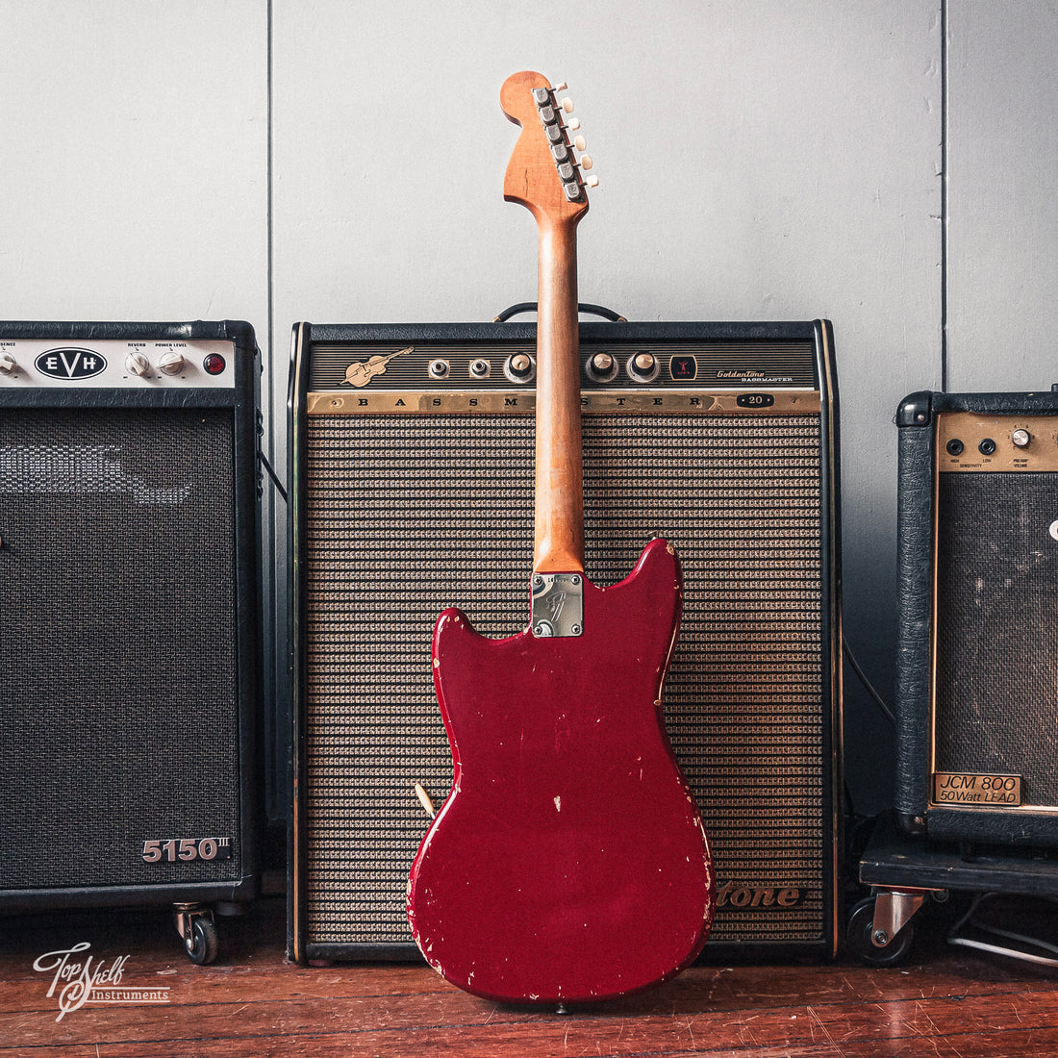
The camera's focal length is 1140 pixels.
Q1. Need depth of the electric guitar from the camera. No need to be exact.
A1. 4 feet

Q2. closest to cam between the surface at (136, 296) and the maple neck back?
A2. The maple neck back

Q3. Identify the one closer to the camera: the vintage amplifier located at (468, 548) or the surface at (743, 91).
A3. The vintage amplifier located at (468, 548)

